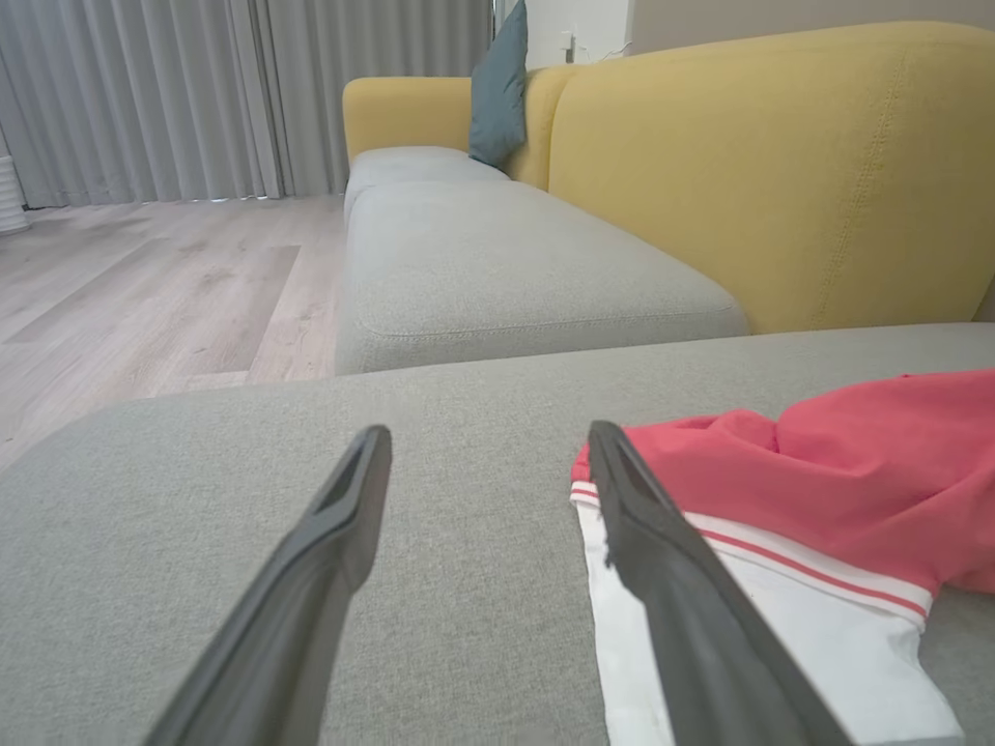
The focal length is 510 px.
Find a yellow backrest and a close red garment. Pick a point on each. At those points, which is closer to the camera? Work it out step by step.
Yellow backrest: pixel (815, 159), depth ≈ 62.2 cm
Close red garment: pixel (921, 475), depth ≈ 21.2 cm
Depths: 21.2 < 62.2
Closer to the camera: close red garment
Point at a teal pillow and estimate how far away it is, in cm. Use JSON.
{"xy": [498, 133], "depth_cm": 176.1}
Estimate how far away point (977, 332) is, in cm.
53.2
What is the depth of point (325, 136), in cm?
331.6
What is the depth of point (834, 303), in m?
0.653
